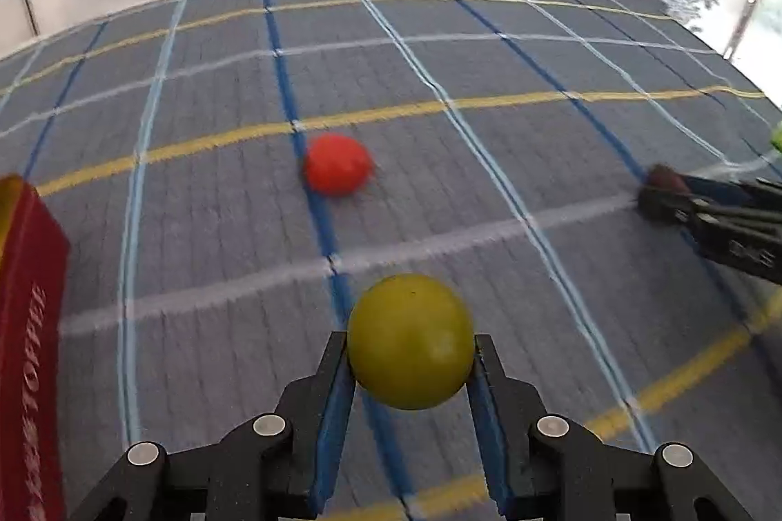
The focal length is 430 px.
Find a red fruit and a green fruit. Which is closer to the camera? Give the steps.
Red fruit: pixel (335, 164), depth ~ 20.1 cm
Green fruit: pixel (412, 339), depth ~ 9.6 cm
Compare the depths: 9.6 < 20.1
Closer: green fruit
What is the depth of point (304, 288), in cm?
18.1
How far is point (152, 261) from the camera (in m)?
0.181
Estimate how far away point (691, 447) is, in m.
0.143
